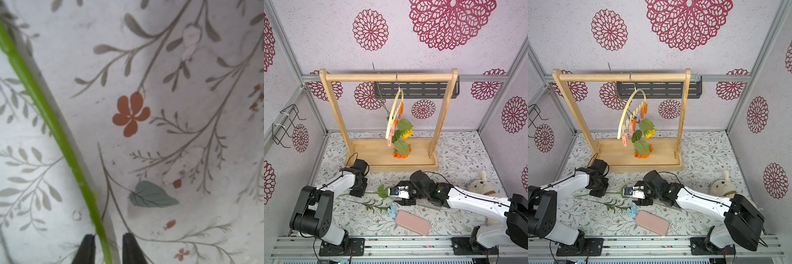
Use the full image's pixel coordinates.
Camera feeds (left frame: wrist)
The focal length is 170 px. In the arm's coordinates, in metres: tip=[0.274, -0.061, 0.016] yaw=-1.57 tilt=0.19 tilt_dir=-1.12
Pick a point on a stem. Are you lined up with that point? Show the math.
Stem: at (35, 92)
Going straight down, the gripper lands at: (109, 224)
Offset right in the image ≈ -0.030 m
Offset up in the image ≈ 0.074 m
Image right, in the arm's axes = (cos(yaw), sin(yaw)) = (cos(-1.57), sin(-1.57)) = (0.001, -1.000)
Image up, in the arm's axes = (-sin(yaw), cos(yaw)) = (1.000, 0.001)
Move = offset right × image right + offset up × image up = -0.030 × (0.001, -1.000) + 0.074 × (1.000, 0.001) = (0.074, 0.030) m
Goal = tip + move = (0.274, -0.061) + (0.074, 0.030) = (0.348, -0.031) m
Distance to move = √(0.074² + 0.030²) = 0.080 m
Lined up (within 0.02 m)? 0.080 ≥ 0.02, so no
